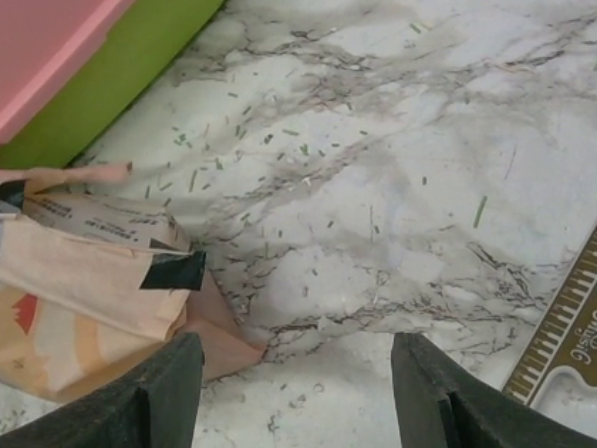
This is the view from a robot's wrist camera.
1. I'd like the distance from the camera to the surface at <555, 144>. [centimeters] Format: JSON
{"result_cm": 29.5}
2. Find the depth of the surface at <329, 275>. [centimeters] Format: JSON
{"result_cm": 33.0}
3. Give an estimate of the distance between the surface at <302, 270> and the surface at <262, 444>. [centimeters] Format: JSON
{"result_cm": 10.4}
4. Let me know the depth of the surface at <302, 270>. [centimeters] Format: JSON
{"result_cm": 33.9}
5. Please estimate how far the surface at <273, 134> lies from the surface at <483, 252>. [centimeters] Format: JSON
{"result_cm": 16.1}
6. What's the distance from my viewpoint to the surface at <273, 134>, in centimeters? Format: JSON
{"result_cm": 37.9}
